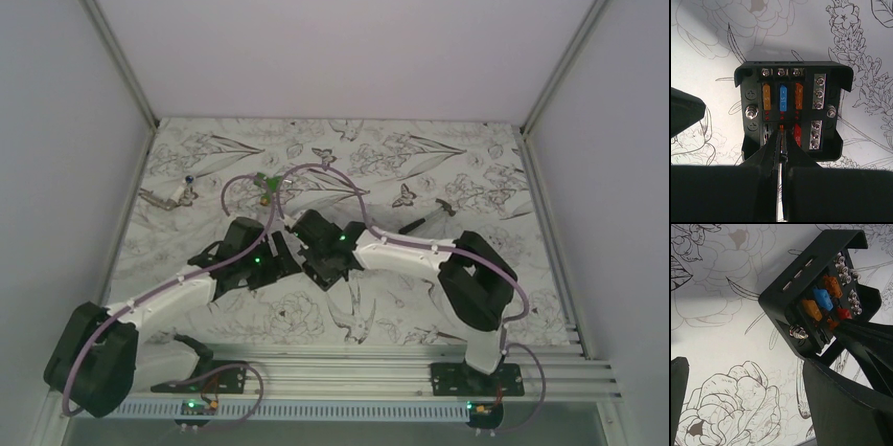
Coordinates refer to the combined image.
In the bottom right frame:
> For the fuse box near x=816, y=301, what's the left/right correction for the gripper?
[A] left 5.8 cm [B] right 5.8 cm
[B]
> What forward distance along the approach axis separates the fingertips from the fuse box near x=816, y=301?
[A] 8.1 cm [B] 5.5 cm [C] 3.7 cm [D] 12.0 cm
[B]
